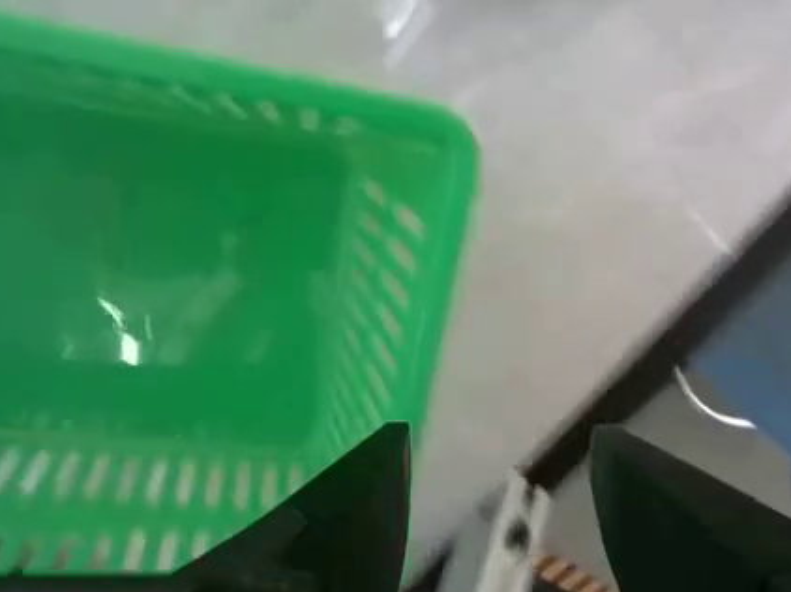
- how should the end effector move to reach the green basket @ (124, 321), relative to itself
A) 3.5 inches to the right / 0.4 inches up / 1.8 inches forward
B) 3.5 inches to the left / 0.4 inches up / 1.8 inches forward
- B
